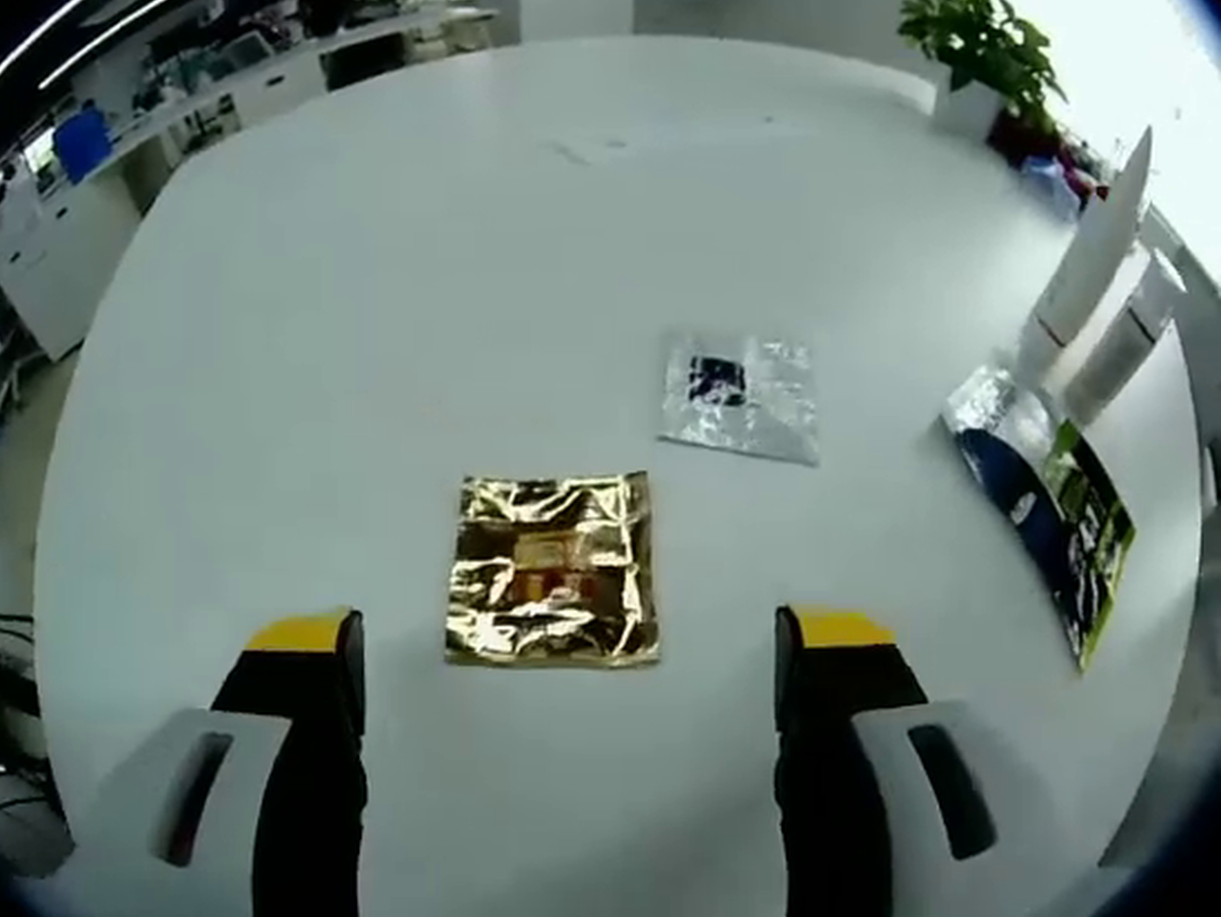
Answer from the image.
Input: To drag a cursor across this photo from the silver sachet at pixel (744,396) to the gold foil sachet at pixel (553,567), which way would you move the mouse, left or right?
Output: left
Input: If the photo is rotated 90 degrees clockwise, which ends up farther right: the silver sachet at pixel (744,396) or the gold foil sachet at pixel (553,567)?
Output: the silver sachet
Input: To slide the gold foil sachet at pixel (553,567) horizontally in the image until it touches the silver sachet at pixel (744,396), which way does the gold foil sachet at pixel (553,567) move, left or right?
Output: right
